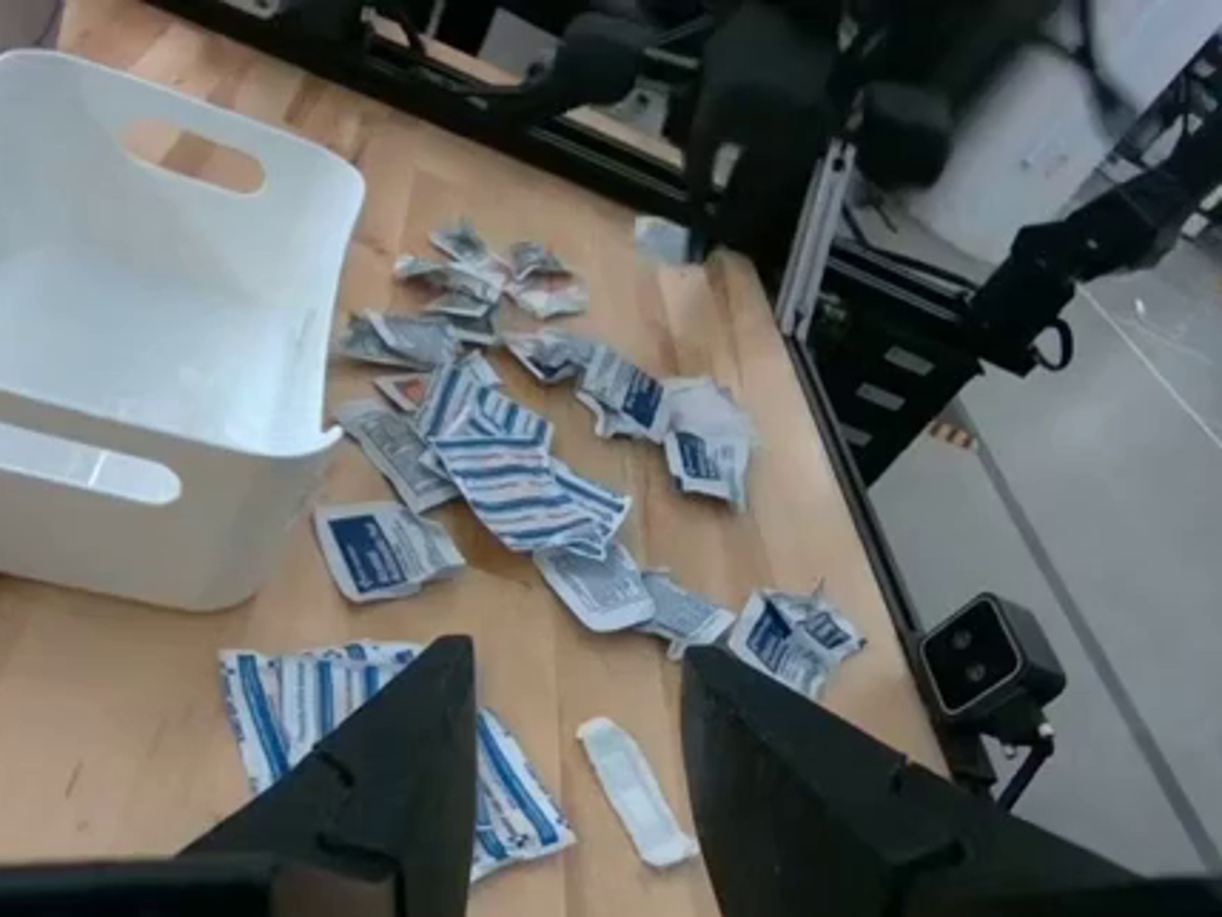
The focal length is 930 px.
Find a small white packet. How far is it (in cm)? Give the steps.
Position in the image: (665, 844)
Endpoints: (592, 722), (676, 864)
Apparent span = sqrt((676 - 592)^2 + (864 - 722)^2) = 165 px
Real span ≈ 5.6 cm
Depth = focal length * real span / apparent span = 930 * 5.6 / 165 = 31.6 cm
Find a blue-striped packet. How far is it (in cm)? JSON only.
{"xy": [519, 824], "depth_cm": 29.1}
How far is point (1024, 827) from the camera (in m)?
0.07
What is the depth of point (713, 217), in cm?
47.4
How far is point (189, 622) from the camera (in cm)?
29.5
